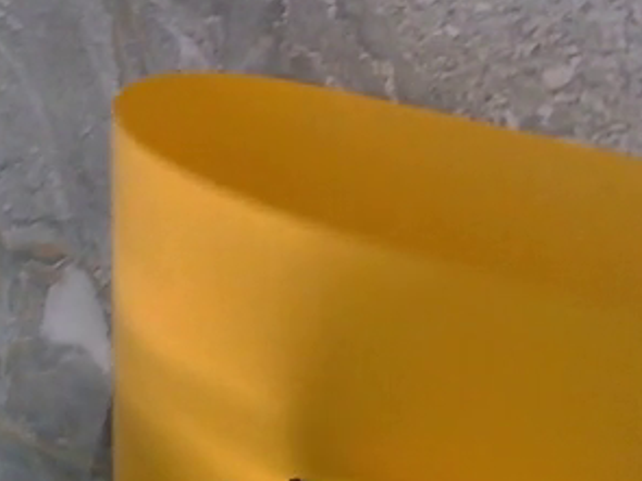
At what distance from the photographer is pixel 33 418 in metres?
0.18

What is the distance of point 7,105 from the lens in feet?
0.56

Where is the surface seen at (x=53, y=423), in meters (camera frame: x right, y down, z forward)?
(-0.055, 0.037, 0.172)

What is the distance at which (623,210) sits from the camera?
96 mm

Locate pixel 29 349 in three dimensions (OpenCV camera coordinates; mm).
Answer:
(-61, 23, 174)

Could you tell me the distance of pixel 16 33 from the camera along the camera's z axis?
16.6cm

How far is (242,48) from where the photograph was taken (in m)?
0.13

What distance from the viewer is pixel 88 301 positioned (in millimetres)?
161

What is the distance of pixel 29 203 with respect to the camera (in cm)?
16.9

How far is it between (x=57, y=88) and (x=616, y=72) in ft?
0.34

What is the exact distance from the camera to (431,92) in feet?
0.38

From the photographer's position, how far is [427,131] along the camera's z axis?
111 millimetres

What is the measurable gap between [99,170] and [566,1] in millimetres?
90

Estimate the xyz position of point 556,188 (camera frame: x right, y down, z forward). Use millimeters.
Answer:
(27, -6, 100)
